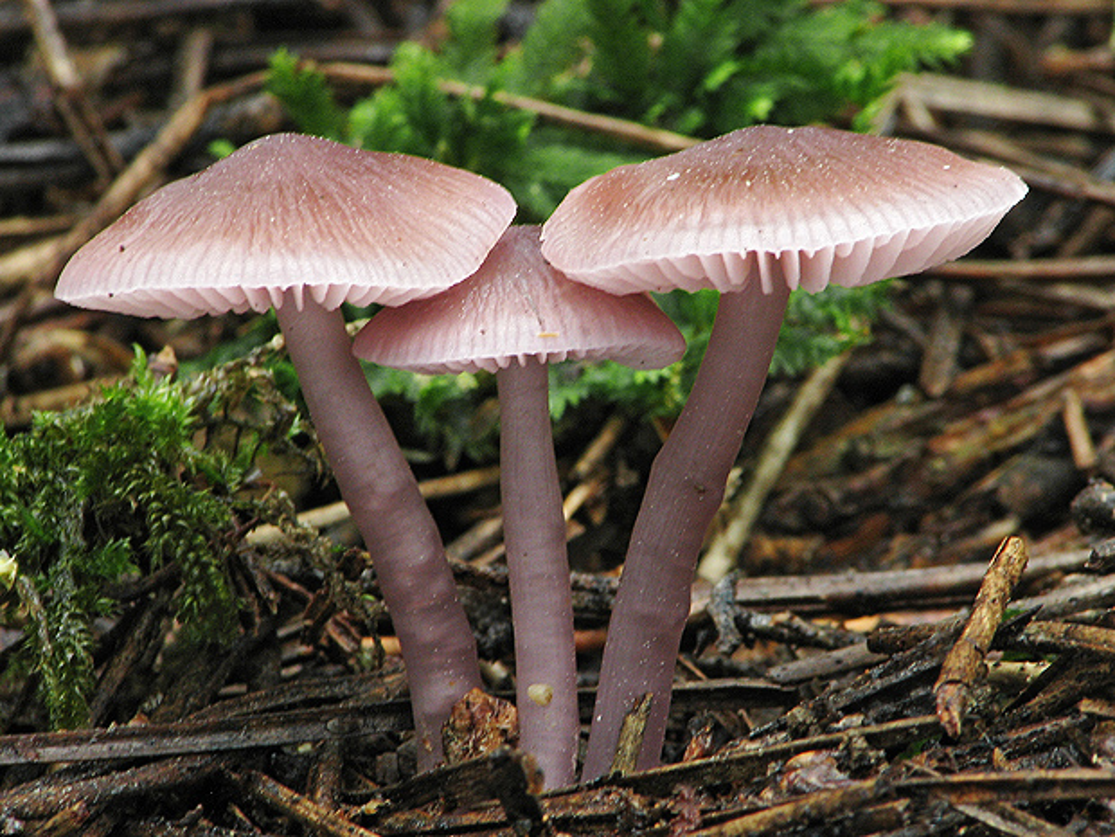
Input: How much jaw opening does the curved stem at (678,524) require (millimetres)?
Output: 5mm
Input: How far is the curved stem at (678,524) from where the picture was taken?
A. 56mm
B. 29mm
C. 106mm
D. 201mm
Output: C.
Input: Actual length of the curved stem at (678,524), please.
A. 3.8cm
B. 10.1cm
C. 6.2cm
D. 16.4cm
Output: A.
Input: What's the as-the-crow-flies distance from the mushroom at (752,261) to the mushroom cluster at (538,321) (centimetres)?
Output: 1.6cm
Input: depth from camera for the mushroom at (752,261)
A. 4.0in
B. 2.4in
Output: A.
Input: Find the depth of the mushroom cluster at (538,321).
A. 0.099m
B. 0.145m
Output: A.
